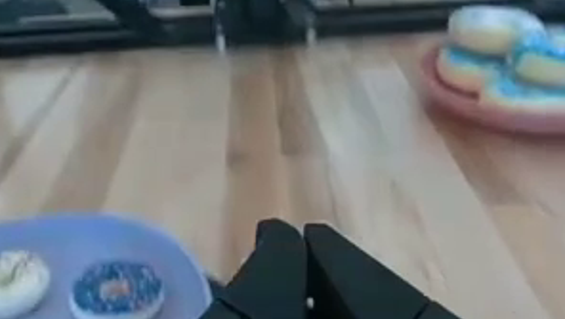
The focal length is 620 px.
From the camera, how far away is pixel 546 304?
343 millimetres

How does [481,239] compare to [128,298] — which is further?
[481,239]

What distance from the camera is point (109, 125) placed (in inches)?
21.99

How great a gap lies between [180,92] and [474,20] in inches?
11.17

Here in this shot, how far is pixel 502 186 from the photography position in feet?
1.47

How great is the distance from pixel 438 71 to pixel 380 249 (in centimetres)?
24.8

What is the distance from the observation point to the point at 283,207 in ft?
1.41

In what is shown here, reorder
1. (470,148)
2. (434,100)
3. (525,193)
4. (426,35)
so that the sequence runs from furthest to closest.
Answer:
(426,35), (434,100), (470,148), (525,193)

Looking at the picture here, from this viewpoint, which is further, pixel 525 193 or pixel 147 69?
pixel 147 69

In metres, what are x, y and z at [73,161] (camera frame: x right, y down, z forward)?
(-0.172, 0.002, 0.499)

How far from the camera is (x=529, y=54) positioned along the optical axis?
50.2cm

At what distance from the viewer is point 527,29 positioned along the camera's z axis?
0.54 metres

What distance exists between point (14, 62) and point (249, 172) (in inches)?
15.84

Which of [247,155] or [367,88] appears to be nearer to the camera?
[247,155]

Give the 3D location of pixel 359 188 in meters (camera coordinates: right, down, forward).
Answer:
(0.054, 0.020, 0.450)

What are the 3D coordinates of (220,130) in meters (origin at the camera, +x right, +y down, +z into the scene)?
(-0.055, -0.025, 0.539)

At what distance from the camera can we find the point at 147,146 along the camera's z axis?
0.52 meters

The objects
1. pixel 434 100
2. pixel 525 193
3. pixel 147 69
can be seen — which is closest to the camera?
pixel 525 193

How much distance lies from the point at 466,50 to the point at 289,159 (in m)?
0.20

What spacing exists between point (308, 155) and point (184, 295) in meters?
0.20

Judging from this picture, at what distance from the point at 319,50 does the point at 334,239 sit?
62.1 centimetres

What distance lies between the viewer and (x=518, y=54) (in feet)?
1.68

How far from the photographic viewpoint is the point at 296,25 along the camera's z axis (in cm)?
72.6
